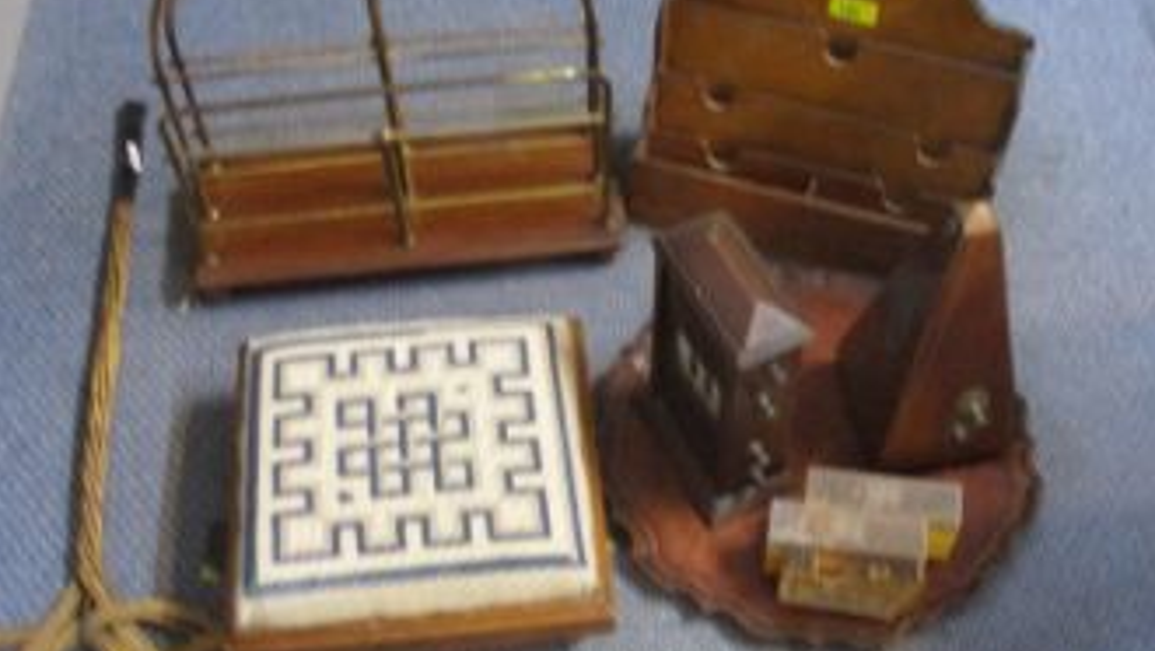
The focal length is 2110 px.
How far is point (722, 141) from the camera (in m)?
1.83
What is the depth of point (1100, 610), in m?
1.71
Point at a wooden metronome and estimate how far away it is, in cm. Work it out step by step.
Location: (936, 351)
Edges: (908, 470), (971, 204)
Span in pixels = √((971 - 908)² + (470 - 204)²) = 273 px
True span ≈ 20.9 cm
Distance from the camera = focal length · true span / span in pixels = 2110 · 20.9 / 273 = 161.5 cm
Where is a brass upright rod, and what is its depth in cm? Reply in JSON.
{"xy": [379, 54], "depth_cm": 168.2}
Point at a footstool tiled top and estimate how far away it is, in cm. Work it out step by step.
Location: (414, 474)
Edges: (239, 509), (589, 439)
Span in pixels = √((589 - 239)² + (509 - 439)²) = 357 px
True span ≈ 27.0 cm
Distance from the camera = focal length · true span / span in pixels = 2110 · 27.0 / 357 = 159.6 cm
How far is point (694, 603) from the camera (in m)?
1.68
